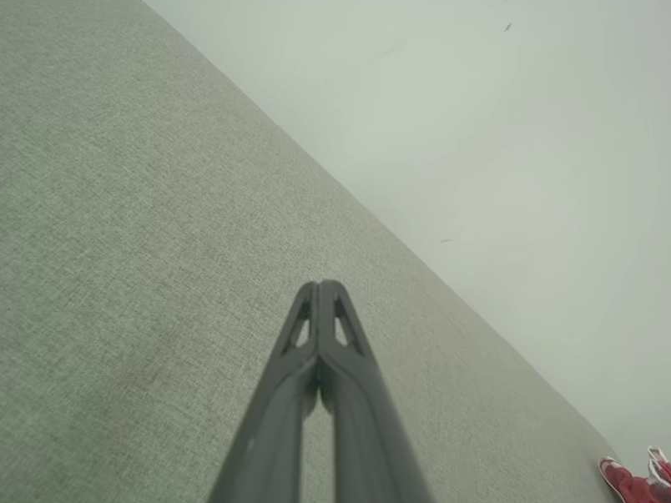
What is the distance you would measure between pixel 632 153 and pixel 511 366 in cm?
35.6

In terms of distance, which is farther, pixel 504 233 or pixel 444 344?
pixel 504 233

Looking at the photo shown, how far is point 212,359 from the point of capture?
0.181 metres

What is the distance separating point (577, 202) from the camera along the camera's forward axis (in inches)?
24.38

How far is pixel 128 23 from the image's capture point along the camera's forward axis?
13.18 inches

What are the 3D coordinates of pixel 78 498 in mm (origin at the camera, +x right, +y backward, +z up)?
(-84, -120, -81)

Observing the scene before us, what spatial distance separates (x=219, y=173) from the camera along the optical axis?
273mm

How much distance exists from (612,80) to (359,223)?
406 millimetres

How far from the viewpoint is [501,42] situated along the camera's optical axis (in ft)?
1.738

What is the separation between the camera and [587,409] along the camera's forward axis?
0.815 meters

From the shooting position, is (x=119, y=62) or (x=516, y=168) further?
(x=516, y=168)

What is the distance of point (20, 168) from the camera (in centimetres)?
17.0

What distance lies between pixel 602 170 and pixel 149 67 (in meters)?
0.596

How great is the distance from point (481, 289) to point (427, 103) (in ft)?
1.060

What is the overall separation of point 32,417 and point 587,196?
696 millimetres

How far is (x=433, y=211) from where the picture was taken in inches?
25.29

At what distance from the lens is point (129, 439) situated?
14.0cm

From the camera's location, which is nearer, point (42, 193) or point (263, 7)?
point (42, 193)

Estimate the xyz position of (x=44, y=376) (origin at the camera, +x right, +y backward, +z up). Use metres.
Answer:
(-0.102, -0.132, -0.044)

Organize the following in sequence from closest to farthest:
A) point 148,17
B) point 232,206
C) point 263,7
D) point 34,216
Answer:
point 34,216, point 232,206, point 148,17, point 263,7

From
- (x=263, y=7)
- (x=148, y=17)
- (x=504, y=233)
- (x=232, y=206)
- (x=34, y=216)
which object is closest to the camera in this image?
(x=34, y=216)

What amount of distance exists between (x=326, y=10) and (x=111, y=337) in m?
0.506

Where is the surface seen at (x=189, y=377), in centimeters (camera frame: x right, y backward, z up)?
(-6.3, -16.9, -5.5)
